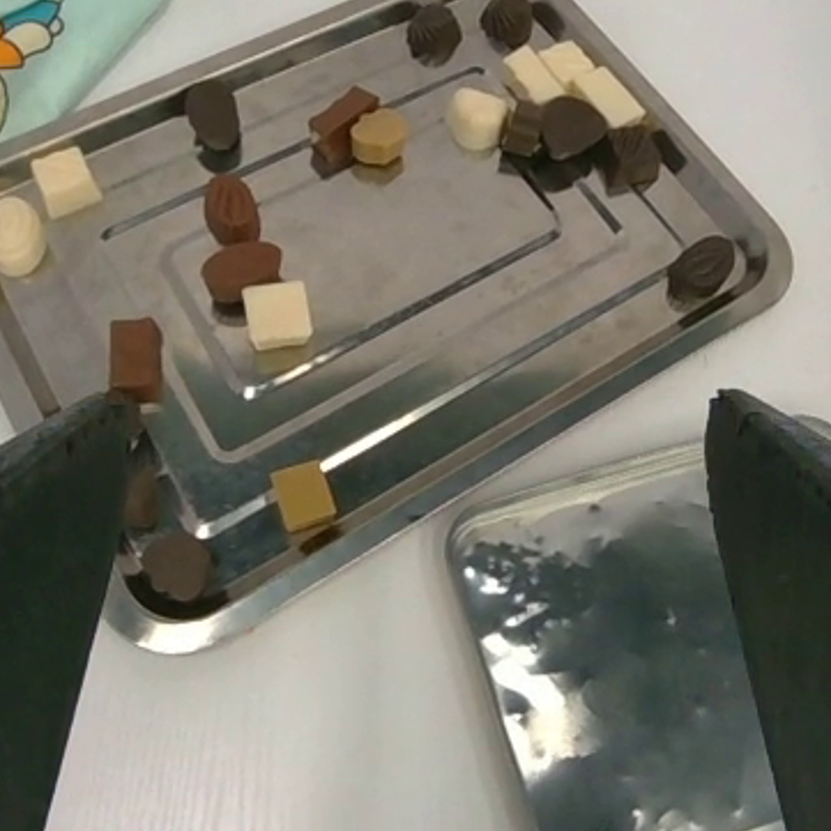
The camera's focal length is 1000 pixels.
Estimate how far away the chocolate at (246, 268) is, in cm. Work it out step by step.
True size ≈ 3.5 cm
Edge pixels: (209, 287), (279, 252)
Size in the image = sqrt((279 - 209)^2 + (287 - 252)^2) = 78 px
Distance = focal length * true size / size in the image = 1000 * 3.5 / 78 = 44.9 cm
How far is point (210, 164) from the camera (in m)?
0.49
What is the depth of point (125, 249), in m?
0.46
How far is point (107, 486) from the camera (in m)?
0.14
